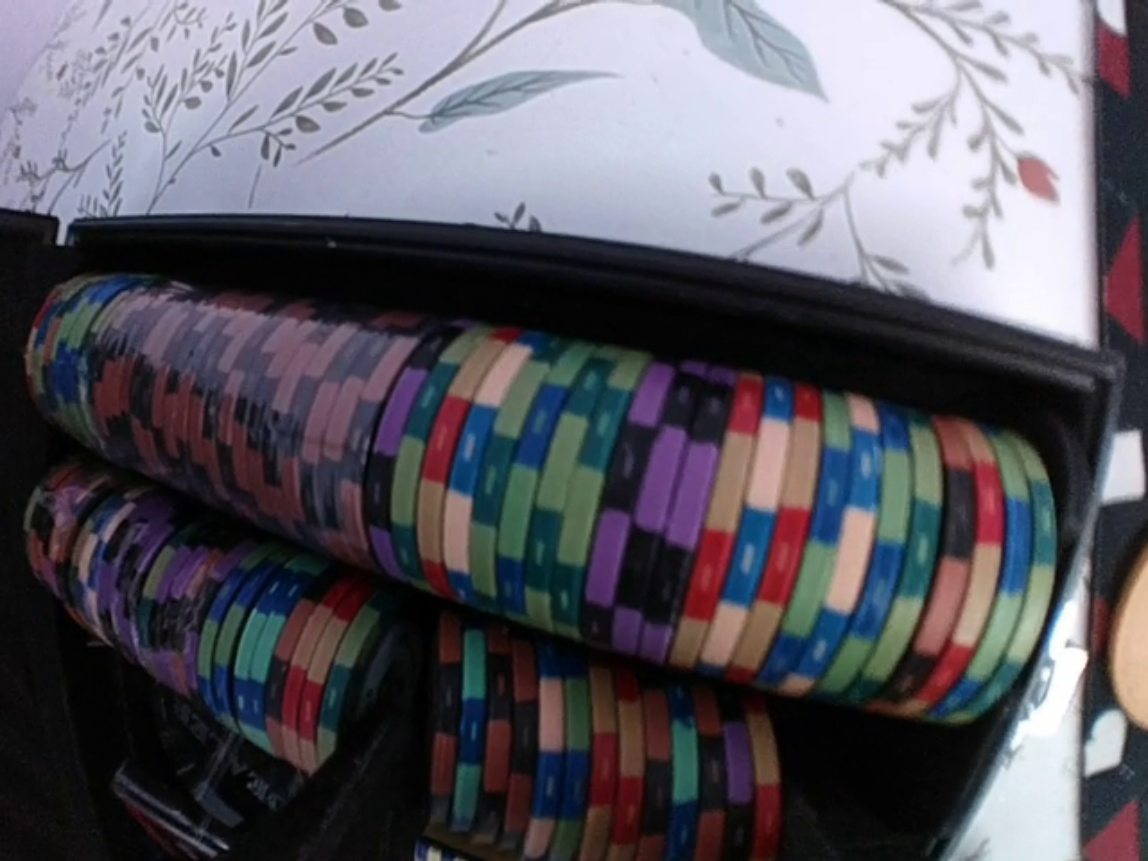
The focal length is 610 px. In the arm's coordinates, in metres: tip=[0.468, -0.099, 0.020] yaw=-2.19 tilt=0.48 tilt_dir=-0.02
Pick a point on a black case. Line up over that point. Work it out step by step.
Black case: pixel (879, 788)
Going straight down, the gripper lands at: (571, 731)
Gap right in the image ~ 0.049 m
Gap up in the image ~ 0.000 m
Image right, in the arm's axes = (cos(yaw), sin(yaw)) = (cos(-2.19), sin(-2.19)) = (-0.580, -0.814)
Image up, in the arm's axes = (-sin(yaw), cos(yaw)) = (0.814, -0.580)
Move = gap right * image right + gap up * image up = 0.049 * (-0.580, -0.814) + 0.000 * (0.814, -0.580) = (-0.028, -0.040) m
Target = tip + move = (0.468, -0.099) + (-0.028, -0.040) = (0.440, -0.139) m
Distance to move = sqrt((-0.028)**2 + (-0.040)**2) = 0.049 m
Lined up before the move (within 0.02 m)? 0.049 >= 0.02, so no
